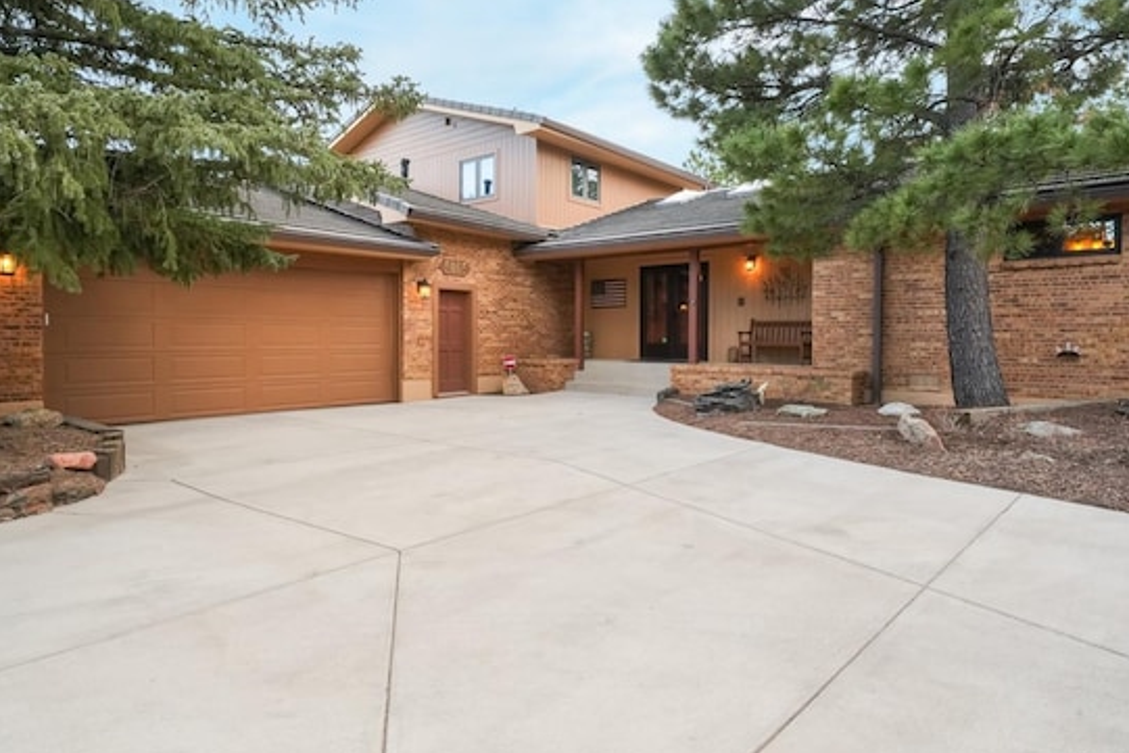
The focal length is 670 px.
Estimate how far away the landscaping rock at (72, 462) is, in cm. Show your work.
Edge pixels: (47, 460), (98, 460)
Real span ≈ 39.2 cm
Span in pixels = 98 − 47 = 51 px
Distance from the camera = focal length × real span / span in pixels = 670 × 39.2 / 51 = 515.0 cm
